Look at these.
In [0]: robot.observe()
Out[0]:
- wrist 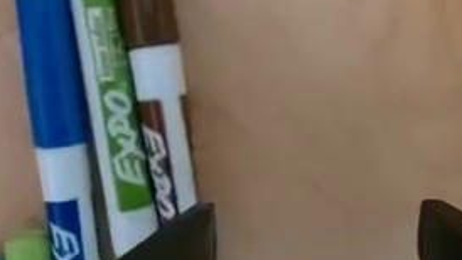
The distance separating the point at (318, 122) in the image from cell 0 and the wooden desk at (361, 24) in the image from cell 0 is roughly 2.5 cm.
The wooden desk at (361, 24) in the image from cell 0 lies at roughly 12.5 cm from the camera.
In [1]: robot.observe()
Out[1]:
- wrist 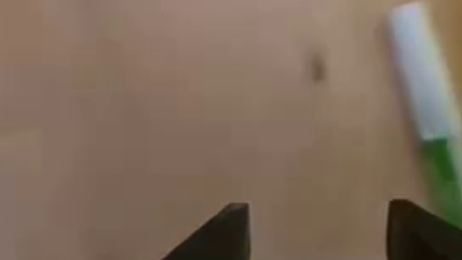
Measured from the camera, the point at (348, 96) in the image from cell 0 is 12.7 cm away.
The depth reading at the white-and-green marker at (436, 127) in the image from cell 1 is 12.6 cm.
